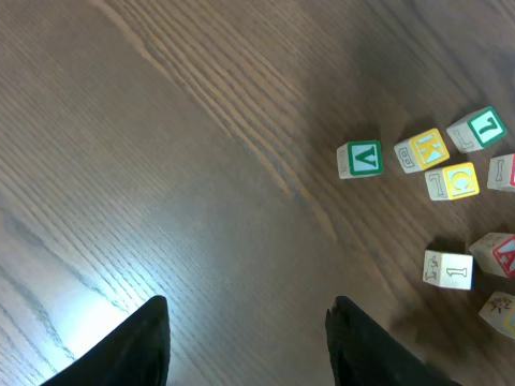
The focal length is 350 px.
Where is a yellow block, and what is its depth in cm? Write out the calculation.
Pixel: (428, 146)
Opposite edges: (422, 133), (436, 164)
Size in the image = √((436 - 422)² + (164 - 133)²) = 34 px
True size ≈ 3.0 cm
Depth = focal length · true size / size in the image = 350 · 3.0 / 34 = 30.9 cm
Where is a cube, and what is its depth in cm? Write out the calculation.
Pixel: (358, 154)
Opposite edges: (358, 142), (361, 177)
Size in the image = √((361 - 358)² + (177 - 142)²) = 35 px
True size ≈ 3.1 cm
Depth = focal length · true size / size in the image = 350 · 3.1 / 35 = 31.0 cm
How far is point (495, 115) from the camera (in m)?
0.316
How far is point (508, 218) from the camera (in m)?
0.344
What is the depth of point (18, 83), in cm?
32.5
